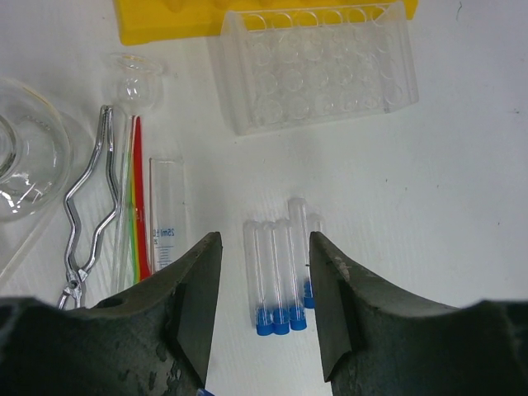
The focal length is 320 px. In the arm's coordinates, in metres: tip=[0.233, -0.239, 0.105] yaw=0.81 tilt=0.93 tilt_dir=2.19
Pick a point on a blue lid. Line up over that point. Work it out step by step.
Blue lid: pixel (265, 325)
Going straight down, the gripper lands at: (233, 226)
Error right in the image ≈ 0.023 m
Error up in the image ≈ -0.073 m
Image right, in the arm's axes = (cos(yaw), sin(yaw)) = (cos(0.81), sin(0.81)) = (0.689, 0.724)
Image up, in the arm's axes = (-sin(yaw), cos(yaw)) = (-0.724, 0.689)
Move = error right * image right + error up * image up = 0.023 * (0.689, 0.724) + (-0.073) * (-0.724, 0.689) = (0.069, -0.034) m
New position = tip + move = (0.233, -0.239) + (0.069, -0.034) = (0.302, -0.273) m
Length of the move = sqrt(0.069^2 + (-0.034)^2) = 0.077 m
Lined up already (within 0.02 m)? 0.077 >= 0.02, so no
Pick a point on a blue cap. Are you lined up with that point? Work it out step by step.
Blue cap: pixel (298, 319)
Going straight down, the gripper lands at: (233, 226)
Error right in the image ≈ 0.048 m
Error up in the image ≈ -0.071 m
Image right, in the arm's axes = (cos(yaw), sin(yaw)) = (cos(0.81), sin(0.81)) = (0.689, 0.724)
Image up, in the arm's axes = (-sin(yaw), cos(yaw)) = (-0.724, 0.689)
Move = error right * image right + error up * image up = 0.048 * (0.689, 0.724) + (-0.071) * (-0.724, 0.689) = (0.084, -0.014) m
New position = tip + move = (0.233, -0.239) + (0.084, -0.014) = (0.317, -0.253) m
Length of the move = sqrt(0.084^2 + (-0.014)^2) = 0.085 m
Lined up (within 0.02 m)? 0.085 >= 0.02, so no
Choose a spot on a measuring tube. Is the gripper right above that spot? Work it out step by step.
Measuring tube: pixel (167, 189)
Going straight down, the gripper lands at: (233, 226)
Error right in the image ≈ -0.047 m
Error up in the image ≈ 0.027 m
Image right, in the arm's axes = (cos(yaw), sin(yaw)) = (cos(0.81), sin(0.81)) = (0.689, 0.724)
Image up, in the arm's axes = (-sin(yaw), cos(yaw)) = (-0.724, 0.689)
Move = error right * image right + error up * image up = -0.047 * (0.689, 0.724) + 0.027 * (-0.724, 0.689) = (-0.052, -0.015) m
New position = tip + move = (0.233, -0.239) + (-0.052, -0.015) = (0.181, -0.254) m
Length of the move = sqrt((-0.052)^2 + (-0.015)^2) = 0.054 m
Lined up (within 0.02 m)? 0.054 >= 0.02, so no
